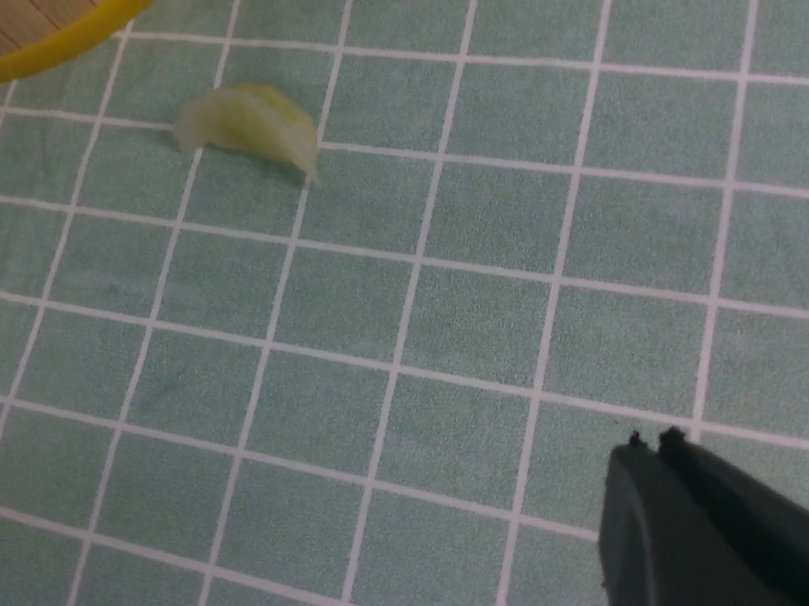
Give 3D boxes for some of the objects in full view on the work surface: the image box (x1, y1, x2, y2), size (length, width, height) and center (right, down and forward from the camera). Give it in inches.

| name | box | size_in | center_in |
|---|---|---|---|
| yellow-green lemon wedge | [174, 82, 319, 183] | [2.3, 0.9, 1.2] | [-2.4, -2.7, 11.3] |

